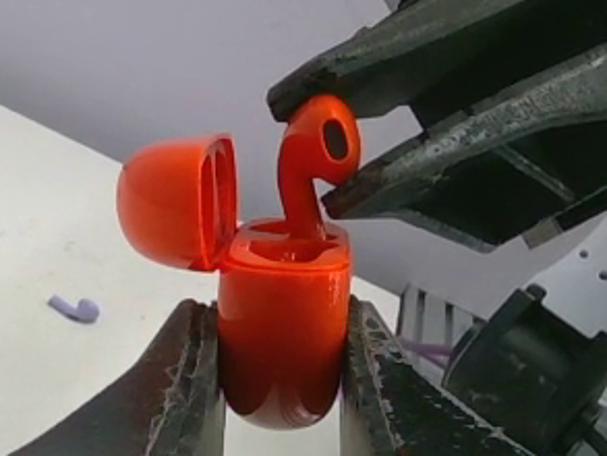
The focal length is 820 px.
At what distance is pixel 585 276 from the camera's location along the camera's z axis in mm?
467

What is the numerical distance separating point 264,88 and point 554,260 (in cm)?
32.1

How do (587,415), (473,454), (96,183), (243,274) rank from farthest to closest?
1. (96,183)
2. (587,415)
3. (243,274)
4. (473,454)

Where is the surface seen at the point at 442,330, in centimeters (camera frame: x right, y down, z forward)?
(12.6, 9.4, 74.7)

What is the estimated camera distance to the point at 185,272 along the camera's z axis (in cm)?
63.8

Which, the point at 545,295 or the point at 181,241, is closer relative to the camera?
the point at 181,241

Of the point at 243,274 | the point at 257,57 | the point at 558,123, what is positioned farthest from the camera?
the point at 257,57

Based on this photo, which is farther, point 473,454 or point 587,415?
point 587,415

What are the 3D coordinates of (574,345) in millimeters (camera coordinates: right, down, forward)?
(147, 64, 444)

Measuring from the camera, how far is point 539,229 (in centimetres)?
20.0

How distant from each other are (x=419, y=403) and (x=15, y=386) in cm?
40.3

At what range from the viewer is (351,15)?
73.2 cm

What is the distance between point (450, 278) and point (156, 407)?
2.400 feet

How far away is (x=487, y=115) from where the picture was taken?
0.144 m

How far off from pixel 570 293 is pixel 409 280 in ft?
1.148

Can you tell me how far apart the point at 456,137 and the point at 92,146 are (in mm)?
712

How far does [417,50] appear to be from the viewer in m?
0.146

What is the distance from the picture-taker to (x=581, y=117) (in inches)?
5.92

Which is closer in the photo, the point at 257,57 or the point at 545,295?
the point at 545,295

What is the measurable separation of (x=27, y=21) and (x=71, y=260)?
0.312 m

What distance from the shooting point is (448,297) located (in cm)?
81.1

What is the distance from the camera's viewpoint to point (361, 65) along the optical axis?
0.456 ft

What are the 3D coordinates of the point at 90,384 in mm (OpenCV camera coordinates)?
(-126, 93, 479)
